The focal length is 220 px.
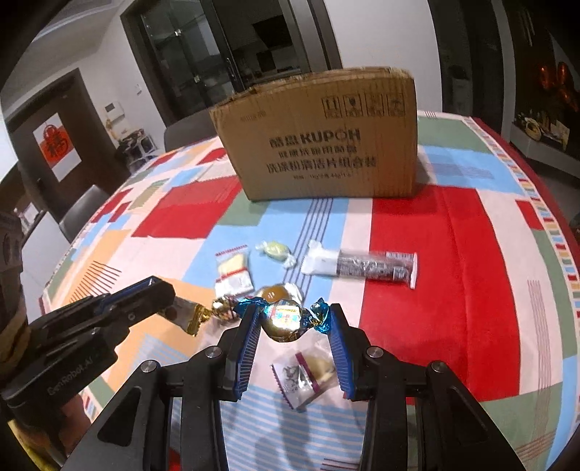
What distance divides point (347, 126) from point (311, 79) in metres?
0.16

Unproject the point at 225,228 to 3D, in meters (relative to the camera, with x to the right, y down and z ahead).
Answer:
(-0.095, -0.030, 0.304)

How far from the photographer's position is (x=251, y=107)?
205 mm

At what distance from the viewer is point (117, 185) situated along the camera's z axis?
167.8 centimetres

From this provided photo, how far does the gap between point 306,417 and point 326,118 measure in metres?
0.27

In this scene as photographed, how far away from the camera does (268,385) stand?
0.506ft

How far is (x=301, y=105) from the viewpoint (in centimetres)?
19.3

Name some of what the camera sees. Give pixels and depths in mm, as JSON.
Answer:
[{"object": "pale sweet", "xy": [306, 375], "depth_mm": 144}, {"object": "blue foil wrapper", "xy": [285, 319], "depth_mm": 114}]

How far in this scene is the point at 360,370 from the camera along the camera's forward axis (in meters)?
0.07

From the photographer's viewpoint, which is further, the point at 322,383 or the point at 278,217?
the point at 278,217

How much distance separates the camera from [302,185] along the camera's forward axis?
0.920 feet

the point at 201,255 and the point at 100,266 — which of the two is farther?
the point at 100,266

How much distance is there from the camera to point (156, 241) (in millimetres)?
343

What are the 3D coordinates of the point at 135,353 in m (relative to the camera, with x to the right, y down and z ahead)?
(-0.191, 0.126, 0.199)

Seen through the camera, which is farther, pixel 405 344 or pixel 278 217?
pixel 278 217

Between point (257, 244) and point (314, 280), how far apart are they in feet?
0.29

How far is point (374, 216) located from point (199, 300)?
220 mm

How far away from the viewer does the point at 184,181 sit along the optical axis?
0.49 meters
